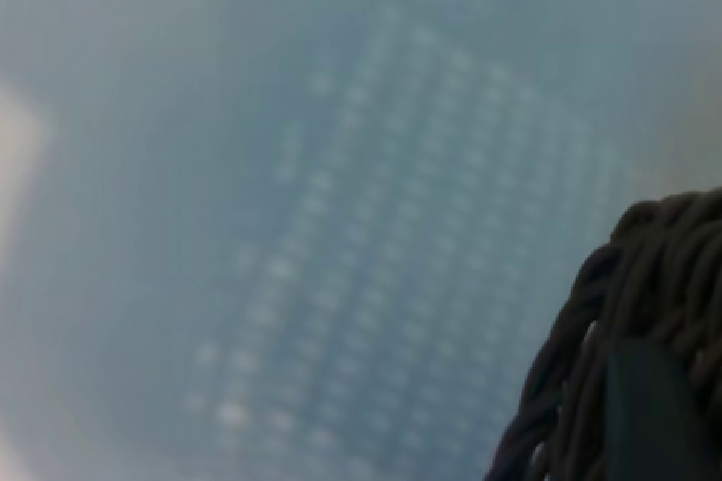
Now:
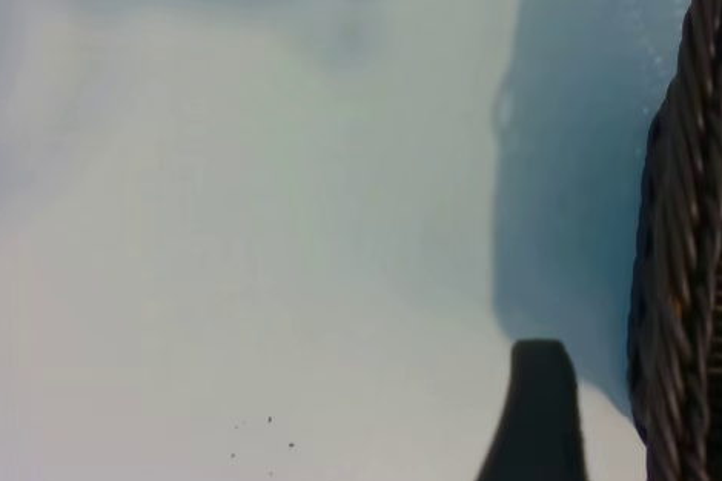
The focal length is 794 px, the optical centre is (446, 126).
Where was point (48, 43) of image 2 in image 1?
out of view
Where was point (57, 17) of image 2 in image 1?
out of view
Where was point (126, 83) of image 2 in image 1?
out of view
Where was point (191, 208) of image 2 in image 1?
out of view
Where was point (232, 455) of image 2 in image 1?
out of view
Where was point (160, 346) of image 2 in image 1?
out of view
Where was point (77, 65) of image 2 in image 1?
out of view
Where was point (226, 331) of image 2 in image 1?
out of view
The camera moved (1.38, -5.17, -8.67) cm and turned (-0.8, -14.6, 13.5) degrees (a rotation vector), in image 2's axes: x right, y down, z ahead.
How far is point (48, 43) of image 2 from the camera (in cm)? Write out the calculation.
In image 1: out of view, so can't triangulate
Estimated depth ~ 31.1 cm
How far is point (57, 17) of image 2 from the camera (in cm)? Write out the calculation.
In image 1: out of view, so can't triangulate
Estimated depth ~ 31.3 cm
